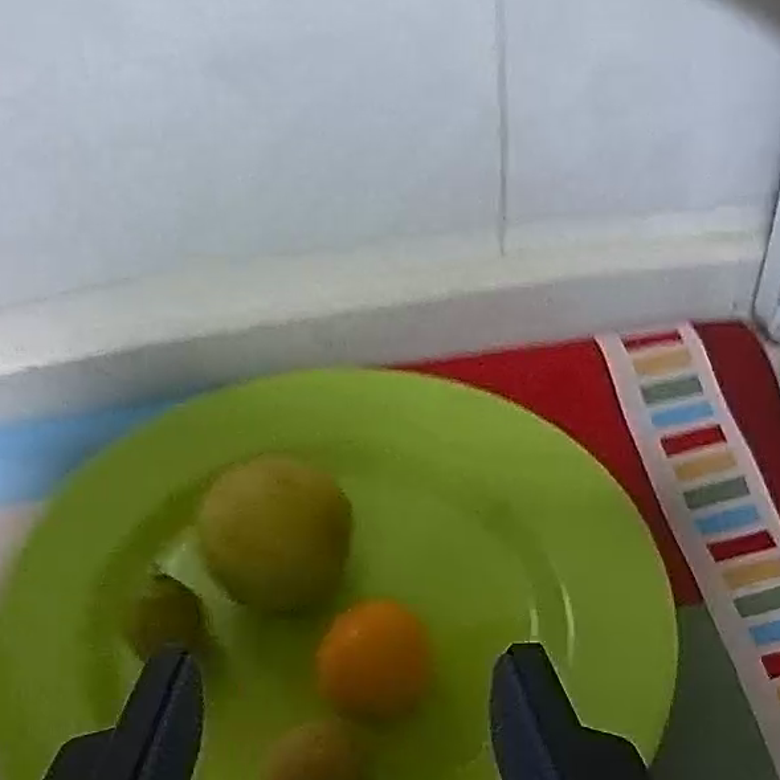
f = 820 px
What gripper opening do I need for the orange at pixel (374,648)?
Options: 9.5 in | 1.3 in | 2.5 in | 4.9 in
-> 1.3 in
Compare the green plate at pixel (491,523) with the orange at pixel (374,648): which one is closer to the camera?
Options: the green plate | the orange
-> the orange
